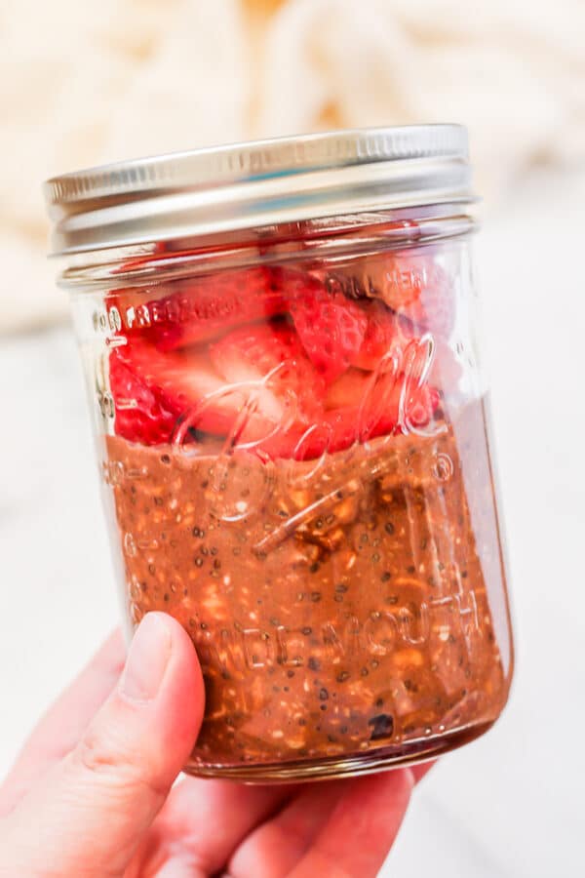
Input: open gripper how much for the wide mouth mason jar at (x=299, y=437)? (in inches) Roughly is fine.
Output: 3 in
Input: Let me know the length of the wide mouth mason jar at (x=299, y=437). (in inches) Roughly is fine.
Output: 5 in
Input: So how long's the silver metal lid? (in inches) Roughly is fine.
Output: 3 in
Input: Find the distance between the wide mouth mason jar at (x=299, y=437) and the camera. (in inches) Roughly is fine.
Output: 14 in
